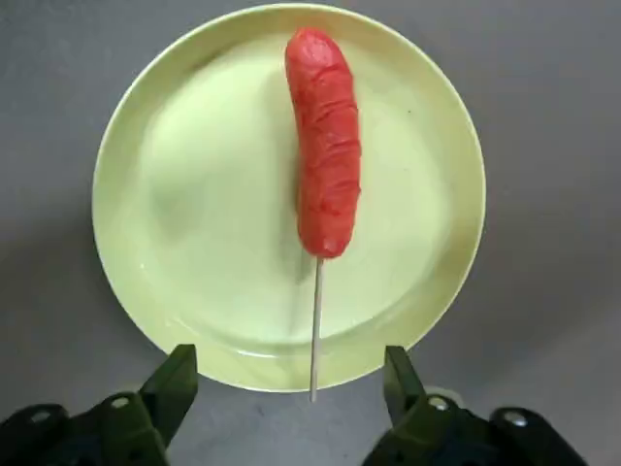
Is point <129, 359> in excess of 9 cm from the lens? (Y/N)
Y.

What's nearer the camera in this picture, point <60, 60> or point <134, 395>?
Point <134, 395>.

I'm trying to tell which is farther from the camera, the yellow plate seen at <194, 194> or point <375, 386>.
Point <375, 386>.

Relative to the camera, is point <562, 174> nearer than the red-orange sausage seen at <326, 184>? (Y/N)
N.

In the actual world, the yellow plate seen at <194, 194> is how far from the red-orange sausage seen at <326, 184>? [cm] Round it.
~6 cm.

